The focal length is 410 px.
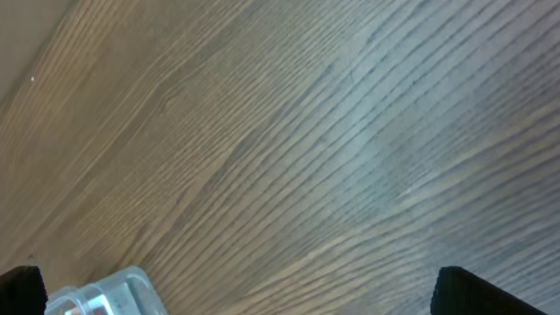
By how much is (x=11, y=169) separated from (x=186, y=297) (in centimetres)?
30.6

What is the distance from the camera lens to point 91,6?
0.433 meters

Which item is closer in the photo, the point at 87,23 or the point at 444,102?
the point at 444,102

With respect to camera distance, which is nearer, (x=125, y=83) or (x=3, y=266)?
(x=125, y=83)

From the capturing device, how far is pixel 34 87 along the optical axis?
0.481 meters

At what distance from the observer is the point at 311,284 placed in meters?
0.382

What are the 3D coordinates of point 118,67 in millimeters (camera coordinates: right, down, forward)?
(-178, -99, 429)

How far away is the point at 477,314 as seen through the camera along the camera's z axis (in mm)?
82

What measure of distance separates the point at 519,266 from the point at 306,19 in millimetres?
250

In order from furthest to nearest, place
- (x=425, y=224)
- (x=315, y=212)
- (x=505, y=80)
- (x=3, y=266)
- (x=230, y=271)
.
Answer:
(x=3, y=266), (x=230, y=271), (x=315, y=212), (x=425, y=224), (x=505, y=80)

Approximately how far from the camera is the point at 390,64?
13.10 inches

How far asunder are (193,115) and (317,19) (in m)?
0.151

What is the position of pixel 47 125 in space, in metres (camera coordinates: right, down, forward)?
(-0.292, -0.040, 0.481)

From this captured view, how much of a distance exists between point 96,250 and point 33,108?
0.648 feet

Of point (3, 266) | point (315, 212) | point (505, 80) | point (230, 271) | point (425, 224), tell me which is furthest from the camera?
point (3, 266)

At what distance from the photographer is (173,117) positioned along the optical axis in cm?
41.2

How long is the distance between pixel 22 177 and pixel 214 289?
0.310 metres

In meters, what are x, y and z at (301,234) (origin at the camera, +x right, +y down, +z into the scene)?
(0.018, 0.070, 0.380)

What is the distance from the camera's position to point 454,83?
1.047ft

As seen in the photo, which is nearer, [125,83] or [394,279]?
[394,279]

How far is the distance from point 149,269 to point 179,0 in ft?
0.954

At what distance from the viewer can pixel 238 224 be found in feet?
1.317

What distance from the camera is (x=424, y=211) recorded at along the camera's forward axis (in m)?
0.340
